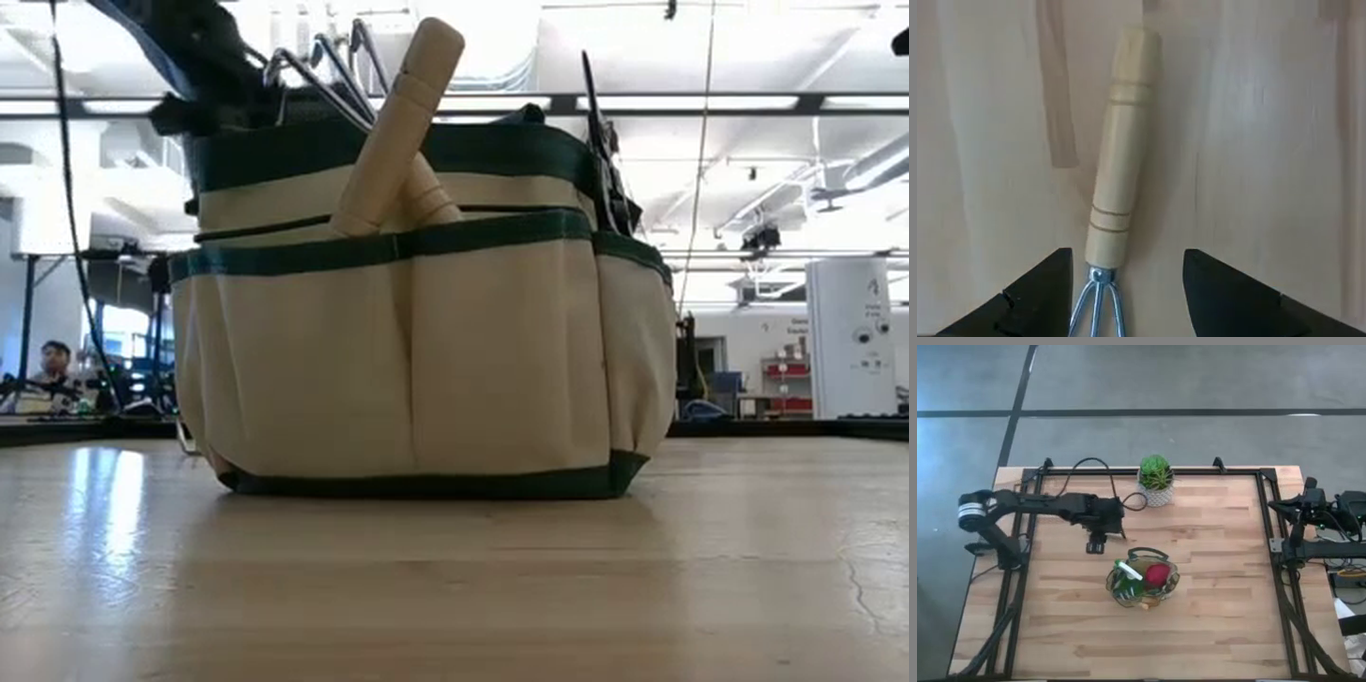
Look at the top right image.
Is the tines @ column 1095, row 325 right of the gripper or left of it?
left
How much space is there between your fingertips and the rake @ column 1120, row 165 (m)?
0.042
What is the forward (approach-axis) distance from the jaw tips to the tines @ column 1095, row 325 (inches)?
1.4
